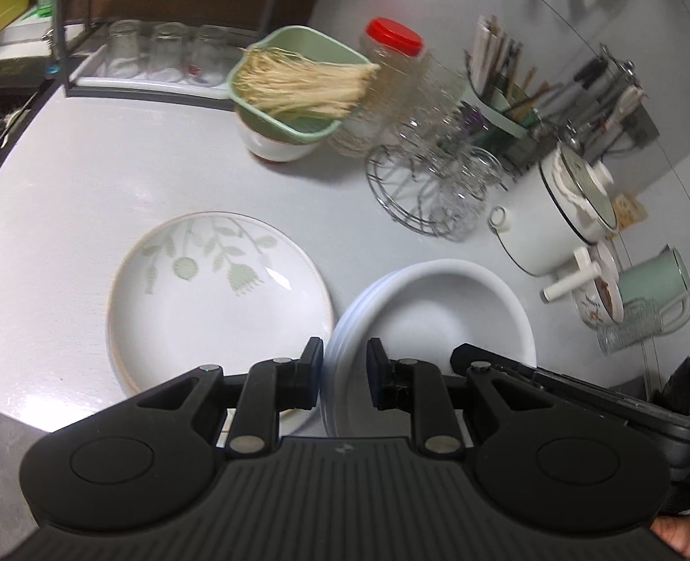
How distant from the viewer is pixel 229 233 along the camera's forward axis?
286mm

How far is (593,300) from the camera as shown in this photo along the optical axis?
0.50 meters

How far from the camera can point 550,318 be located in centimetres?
50.4

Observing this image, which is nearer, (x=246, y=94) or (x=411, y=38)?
(x=246, y=94)

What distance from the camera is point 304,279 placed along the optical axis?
0.29 meters

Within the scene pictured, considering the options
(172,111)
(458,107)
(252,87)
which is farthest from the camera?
(458,107)

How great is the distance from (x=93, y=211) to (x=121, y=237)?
50mm

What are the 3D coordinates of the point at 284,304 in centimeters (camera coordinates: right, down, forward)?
(-5.4, 2.2, 29.6)

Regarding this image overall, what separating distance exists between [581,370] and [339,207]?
0.54 m

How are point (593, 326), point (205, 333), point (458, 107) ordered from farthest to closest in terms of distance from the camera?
point (593, 326) → point (458, 107) → point (205, 333)

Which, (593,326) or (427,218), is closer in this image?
(427,218)

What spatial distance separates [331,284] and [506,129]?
1.372 feet

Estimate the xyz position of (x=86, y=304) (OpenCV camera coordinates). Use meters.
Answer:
(-0.238, 0.024, 0.237)

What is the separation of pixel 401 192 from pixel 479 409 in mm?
416

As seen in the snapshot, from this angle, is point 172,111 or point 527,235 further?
point 527,235

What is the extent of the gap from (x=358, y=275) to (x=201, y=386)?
0.979ft

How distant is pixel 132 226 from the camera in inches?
11.25

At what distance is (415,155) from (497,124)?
17.5 cm

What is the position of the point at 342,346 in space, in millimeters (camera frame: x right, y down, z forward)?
(-1, 26, 130)

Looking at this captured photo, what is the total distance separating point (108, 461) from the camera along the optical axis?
0.149 ft

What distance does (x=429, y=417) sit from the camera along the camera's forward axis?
0.07 metres

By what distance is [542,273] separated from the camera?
522 mm

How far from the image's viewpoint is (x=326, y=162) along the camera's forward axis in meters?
0.43
